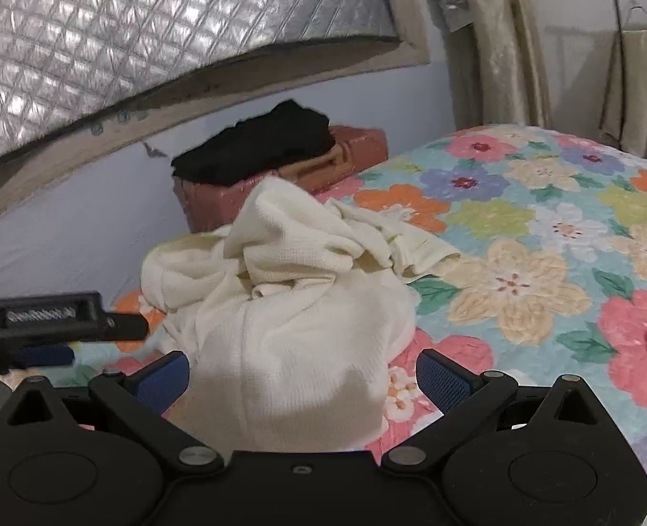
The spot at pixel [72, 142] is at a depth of 62.2 cm.
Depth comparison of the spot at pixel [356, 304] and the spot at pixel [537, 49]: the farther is the spot at pixel [537, 49].
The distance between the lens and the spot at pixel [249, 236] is 28.9 cm.
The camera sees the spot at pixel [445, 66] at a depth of 122.3 cm.
